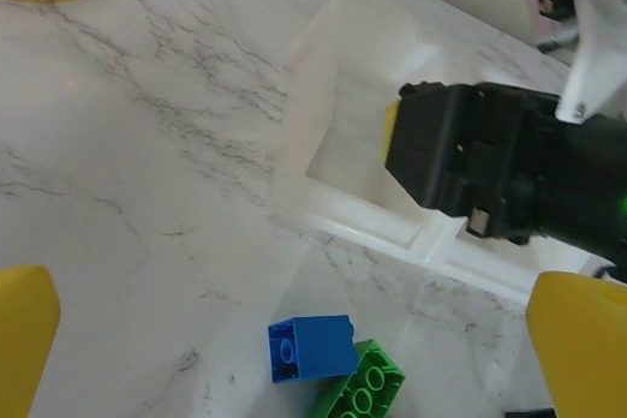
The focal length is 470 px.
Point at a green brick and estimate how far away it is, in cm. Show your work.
Pixel: (352, 407)
Opposite edges: (331, 382), (384, 415)
Span in the image = sqrt((384 - 331)^2 + (415 - 382)^2) = 62 px
Real span ≈ 3.6 cm
Distance = focal length * real span / span in the image = 470 * 3.6 / 62 = 27.3 cm
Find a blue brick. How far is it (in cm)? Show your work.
Pixel: (311, 347)
Opposite edges: (271, 351), (353, 344)
Span in the image = sqrt((353 - 271)^2 + (351 - 344)^2) = 82 px
Real span ≈ 4.8 cm
Distance = focal length * real span / span in the image = 470 * 4.8 / 82 = 27.5 cm
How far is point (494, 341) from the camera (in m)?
0.368
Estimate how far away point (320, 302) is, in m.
0.308
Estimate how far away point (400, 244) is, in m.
0.320
